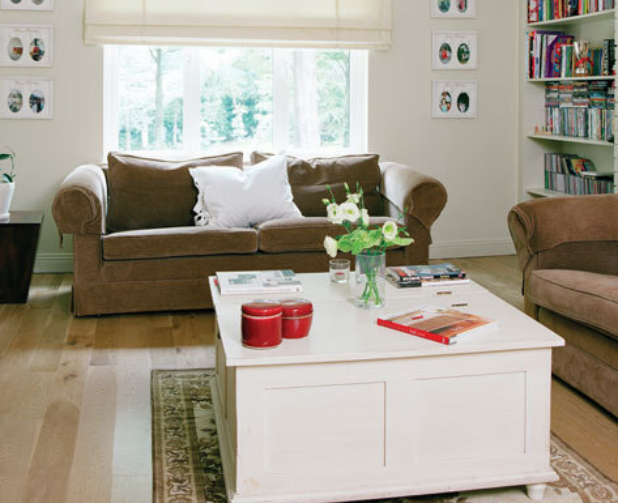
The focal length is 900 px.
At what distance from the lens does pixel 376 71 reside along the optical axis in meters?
6.12

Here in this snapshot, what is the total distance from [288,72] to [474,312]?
3578mm

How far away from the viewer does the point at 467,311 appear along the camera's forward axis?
9.53ft

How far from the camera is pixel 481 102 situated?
629 cm

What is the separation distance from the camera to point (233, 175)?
520 centimetres

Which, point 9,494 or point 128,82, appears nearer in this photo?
point 9,494

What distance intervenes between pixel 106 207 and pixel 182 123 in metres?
1.09

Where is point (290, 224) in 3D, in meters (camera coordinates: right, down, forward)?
(-0.10, -0.15, 4.85)

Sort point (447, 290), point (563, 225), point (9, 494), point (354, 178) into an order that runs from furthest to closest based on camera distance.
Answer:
1. point (354, 178)
2. point (563, 225)
3. point (447, 290)
4. point (9, 494)

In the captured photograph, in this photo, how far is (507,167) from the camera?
6387mm

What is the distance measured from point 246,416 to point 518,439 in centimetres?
78

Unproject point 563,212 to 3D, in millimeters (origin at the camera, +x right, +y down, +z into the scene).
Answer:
(1084, -167, 3837)

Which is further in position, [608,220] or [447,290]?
[608,220]

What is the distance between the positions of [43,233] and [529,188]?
131 inches

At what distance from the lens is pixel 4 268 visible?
4979 millimetres

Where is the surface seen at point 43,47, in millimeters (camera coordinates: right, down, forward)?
(-1675, -1287, 5687)

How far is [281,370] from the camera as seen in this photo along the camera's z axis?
2.42m

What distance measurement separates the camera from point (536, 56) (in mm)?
6090

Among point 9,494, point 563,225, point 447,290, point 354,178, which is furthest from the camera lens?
point 354,178

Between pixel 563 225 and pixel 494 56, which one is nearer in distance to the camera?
pixel 563 225

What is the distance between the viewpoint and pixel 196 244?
4.70 metres

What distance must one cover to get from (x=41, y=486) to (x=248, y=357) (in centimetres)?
80

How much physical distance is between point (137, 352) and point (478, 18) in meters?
3.51
